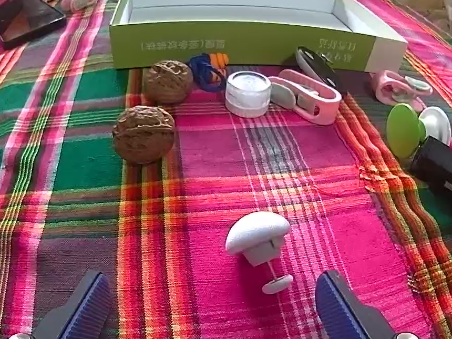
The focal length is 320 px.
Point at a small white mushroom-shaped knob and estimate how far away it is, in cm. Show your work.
Pixel: (257, 236)
Edge pixels: (234, 224), (281, 247)
Span in pixels = √((281 − 234)² + (247 − 224)²) = 52 px
True span ≈ 2.0 cm
Depth = focal length × true span / span in pixels = 320 × 2.0 / 52 = 12.3 cm
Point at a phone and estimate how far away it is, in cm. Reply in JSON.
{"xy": [23, 18], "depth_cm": 28.7}
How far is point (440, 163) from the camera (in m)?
0.143
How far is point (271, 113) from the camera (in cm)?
19.5
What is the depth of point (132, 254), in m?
0.131
